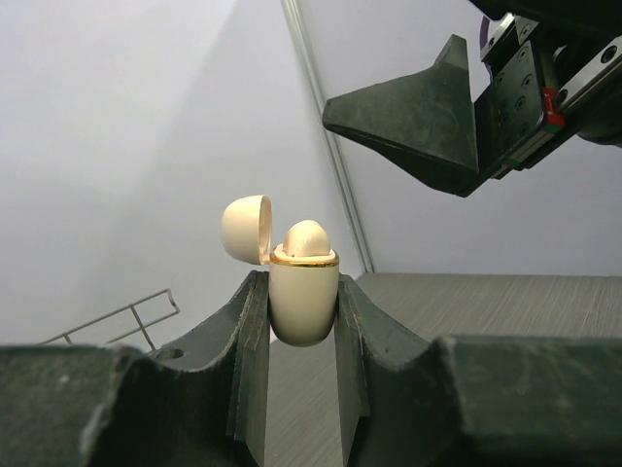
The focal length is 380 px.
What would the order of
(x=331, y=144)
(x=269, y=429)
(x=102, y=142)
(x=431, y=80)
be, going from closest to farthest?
(x=431, y=80)
(x=269, y=429)
(x=102, y=142)
(x=331, y=144)

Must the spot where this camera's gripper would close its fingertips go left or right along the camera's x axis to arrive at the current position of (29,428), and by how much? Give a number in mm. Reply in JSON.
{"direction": "left", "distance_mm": 19}

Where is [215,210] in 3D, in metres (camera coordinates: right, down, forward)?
(-0.207, -0.053, 0.819)

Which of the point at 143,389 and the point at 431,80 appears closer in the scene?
the point at 143,389

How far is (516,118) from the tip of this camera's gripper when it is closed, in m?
0.12

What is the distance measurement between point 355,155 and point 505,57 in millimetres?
825

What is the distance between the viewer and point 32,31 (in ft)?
1.99

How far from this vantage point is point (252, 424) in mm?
87

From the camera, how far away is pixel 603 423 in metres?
0.03

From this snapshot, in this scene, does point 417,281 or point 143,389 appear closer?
point 143,389

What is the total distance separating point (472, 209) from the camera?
85.3cm

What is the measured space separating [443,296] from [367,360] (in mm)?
791

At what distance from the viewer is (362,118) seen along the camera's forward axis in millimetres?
169

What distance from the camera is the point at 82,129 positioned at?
25.61 inches

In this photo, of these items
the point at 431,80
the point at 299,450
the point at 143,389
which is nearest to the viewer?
the point at 143,389

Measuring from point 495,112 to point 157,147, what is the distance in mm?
688

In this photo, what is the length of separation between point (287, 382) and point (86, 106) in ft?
1.96

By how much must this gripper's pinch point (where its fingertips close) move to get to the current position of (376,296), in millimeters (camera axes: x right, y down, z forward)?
(154, 123, 740)

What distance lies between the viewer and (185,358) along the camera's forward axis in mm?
68

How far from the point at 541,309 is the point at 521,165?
1.907ft

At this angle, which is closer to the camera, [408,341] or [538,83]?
[408,341]

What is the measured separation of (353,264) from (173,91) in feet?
2.12

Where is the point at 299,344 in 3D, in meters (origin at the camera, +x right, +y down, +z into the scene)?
(-0.004, 0.034, 0.118)

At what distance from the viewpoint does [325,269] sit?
0.11 meters

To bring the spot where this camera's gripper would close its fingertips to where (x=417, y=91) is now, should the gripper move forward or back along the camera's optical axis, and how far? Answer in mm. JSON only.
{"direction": "forward", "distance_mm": 38}

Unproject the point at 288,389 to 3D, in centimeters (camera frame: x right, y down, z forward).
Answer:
(-4.1, 26.4, 65.2)

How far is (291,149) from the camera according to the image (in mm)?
967
